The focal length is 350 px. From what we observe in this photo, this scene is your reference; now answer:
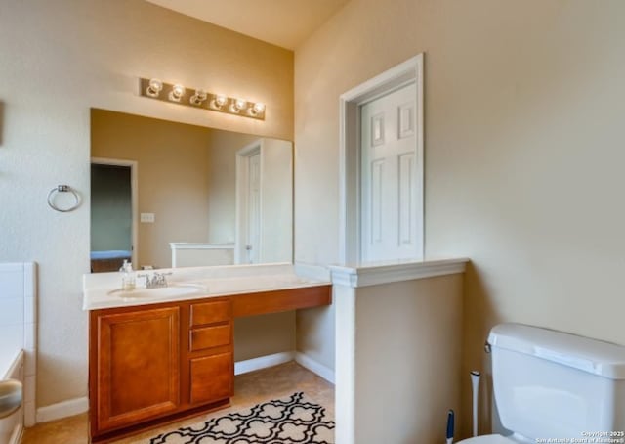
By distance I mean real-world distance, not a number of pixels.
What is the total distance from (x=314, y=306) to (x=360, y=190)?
926 mm

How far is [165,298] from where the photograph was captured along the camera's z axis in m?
1.96

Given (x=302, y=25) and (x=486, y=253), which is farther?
(x=302, y=25)

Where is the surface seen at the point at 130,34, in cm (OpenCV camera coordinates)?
(-121, -125, 230)

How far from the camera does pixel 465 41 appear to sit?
171 centimetres

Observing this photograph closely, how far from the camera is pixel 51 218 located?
2.06m

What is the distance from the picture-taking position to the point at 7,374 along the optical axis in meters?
1.63

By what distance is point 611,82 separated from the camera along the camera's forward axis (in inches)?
48.5

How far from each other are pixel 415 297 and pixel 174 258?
1760 mm

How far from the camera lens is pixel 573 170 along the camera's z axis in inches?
52.2

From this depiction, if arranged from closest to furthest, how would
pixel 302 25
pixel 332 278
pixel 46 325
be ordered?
pixel 332 278
pixel 46 325
pixel 302 25

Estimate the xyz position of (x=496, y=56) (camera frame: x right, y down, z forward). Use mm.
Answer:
(840, -756, 1579)

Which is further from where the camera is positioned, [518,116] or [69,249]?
[69,249]

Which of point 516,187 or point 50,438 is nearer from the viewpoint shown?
point 516,187

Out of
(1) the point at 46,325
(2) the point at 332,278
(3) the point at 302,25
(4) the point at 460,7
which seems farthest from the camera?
(3) the point at 302,25

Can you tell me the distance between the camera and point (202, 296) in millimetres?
2062

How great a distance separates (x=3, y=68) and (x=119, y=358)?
174 cm

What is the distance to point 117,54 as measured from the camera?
7.41 feet

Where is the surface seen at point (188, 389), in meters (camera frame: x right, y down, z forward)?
(-0.72, 0.98, 2.02)

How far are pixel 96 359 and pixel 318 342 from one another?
156 centimetres

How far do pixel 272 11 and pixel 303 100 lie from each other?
69cm

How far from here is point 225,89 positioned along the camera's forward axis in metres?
2.68

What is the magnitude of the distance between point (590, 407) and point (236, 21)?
9.66ft
